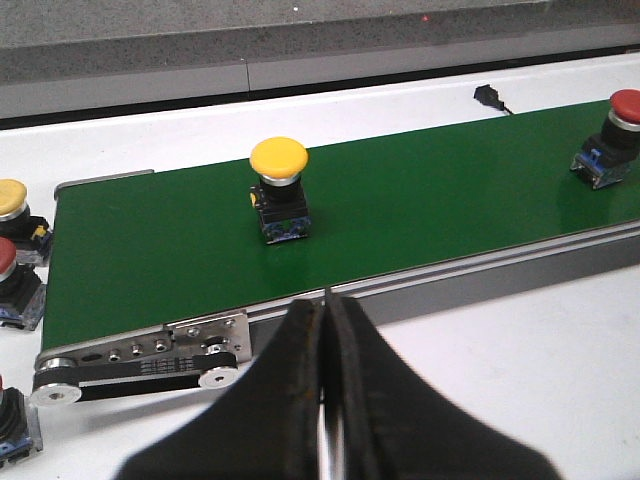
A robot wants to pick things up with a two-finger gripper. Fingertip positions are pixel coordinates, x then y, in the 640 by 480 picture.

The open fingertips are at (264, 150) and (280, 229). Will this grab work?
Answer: Yes

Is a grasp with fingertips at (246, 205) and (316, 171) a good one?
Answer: Yes

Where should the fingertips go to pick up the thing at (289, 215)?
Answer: [[235, 165], [326, 209]]

